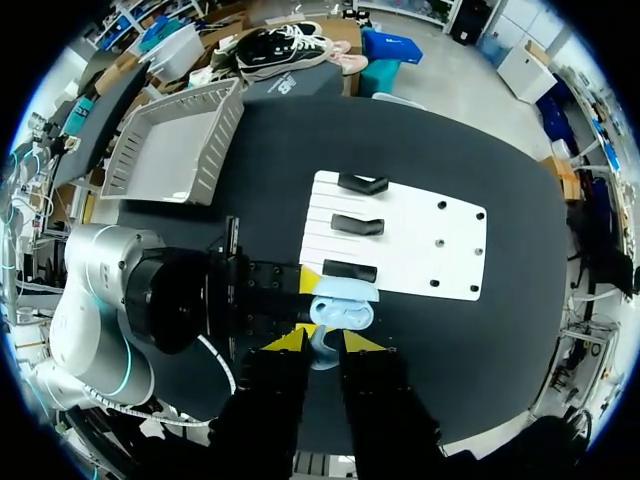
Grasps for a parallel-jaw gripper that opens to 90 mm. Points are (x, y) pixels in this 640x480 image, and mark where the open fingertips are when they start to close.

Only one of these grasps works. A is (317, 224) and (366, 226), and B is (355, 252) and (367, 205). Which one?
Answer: B

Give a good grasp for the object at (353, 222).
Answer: [[353, 243], [357, 213]]

